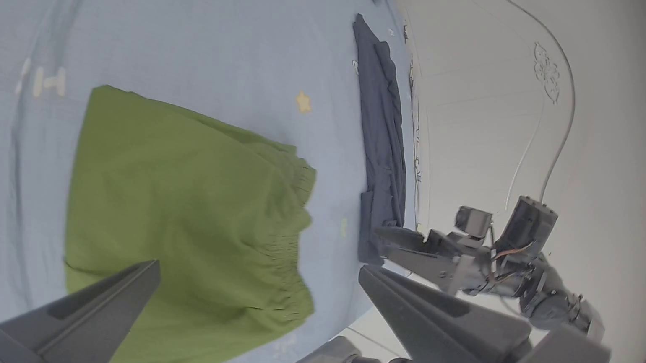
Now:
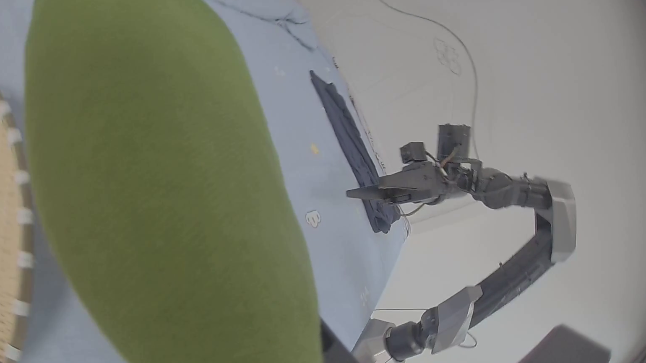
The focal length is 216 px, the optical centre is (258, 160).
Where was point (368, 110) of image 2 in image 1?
[428, 101]
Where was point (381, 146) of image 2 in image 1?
[427, 156]
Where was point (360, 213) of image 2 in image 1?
[346, 228]
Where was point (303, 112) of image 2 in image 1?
[310, 48]
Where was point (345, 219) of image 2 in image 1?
[309, 228]
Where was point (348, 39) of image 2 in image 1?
[430, 10]
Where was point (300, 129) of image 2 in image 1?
[287, 65]
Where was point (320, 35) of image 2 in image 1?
out of view
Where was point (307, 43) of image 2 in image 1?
out of view
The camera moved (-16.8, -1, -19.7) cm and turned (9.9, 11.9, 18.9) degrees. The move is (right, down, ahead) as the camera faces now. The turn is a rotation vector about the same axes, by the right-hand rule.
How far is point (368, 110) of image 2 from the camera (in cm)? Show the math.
Same point in image 1: (428, 101)
Lens distortion: too large to triangulate
Depth ≈ 106.4 cm
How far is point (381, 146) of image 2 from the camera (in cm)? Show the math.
Same point in image 1: (427, 156)
Lens distortion: too large to triangulate
Depth ≈ 102.1 cm
